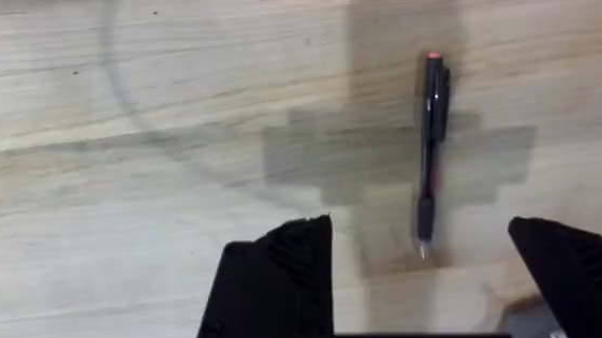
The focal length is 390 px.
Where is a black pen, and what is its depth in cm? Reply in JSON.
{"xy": [436, 101], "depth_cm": 24.7}
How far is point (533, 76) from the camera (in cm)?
25.1
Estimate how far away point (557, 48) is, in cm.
24.5
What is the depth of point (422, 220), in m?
0.282
